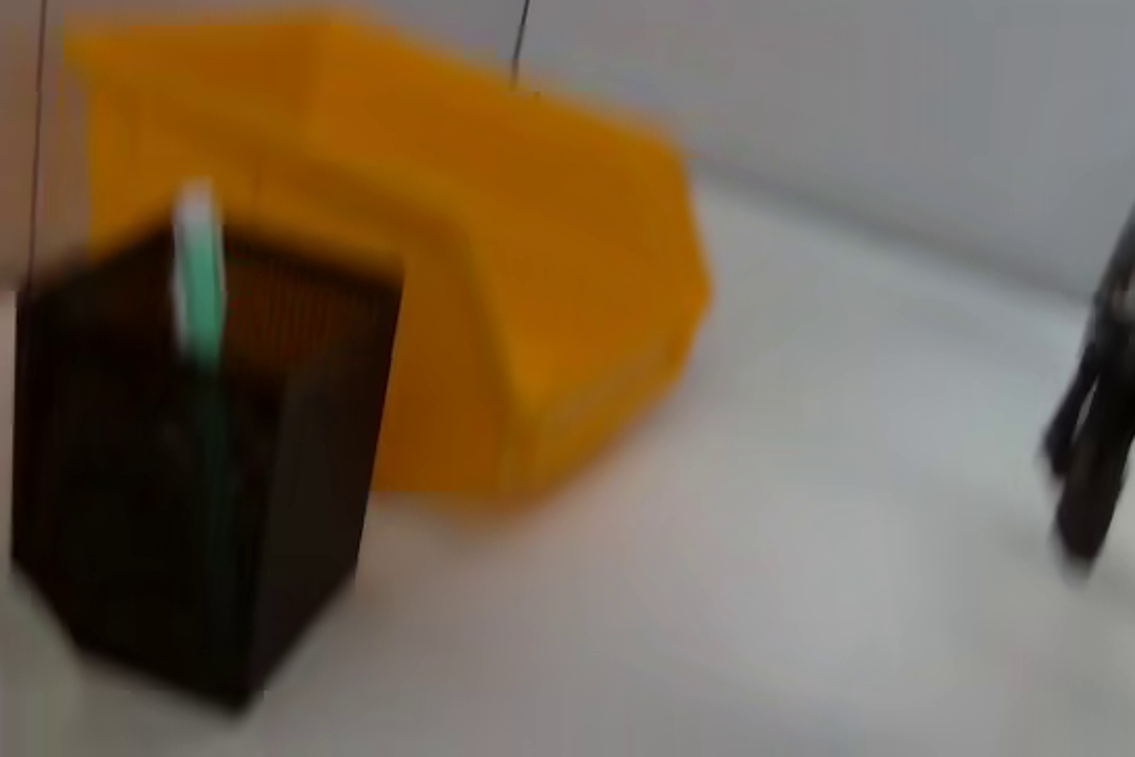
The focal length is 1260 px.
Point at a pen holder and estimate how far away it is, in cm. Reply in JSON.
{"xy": [204, 468], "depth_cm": 33.5}
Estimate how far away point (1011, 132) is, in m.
0.770
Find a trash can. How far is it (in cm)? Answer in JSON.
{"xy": [474, 281], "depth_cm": 41.3}
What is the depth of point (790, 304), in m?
0.756
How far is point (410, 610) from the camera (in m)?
0.421
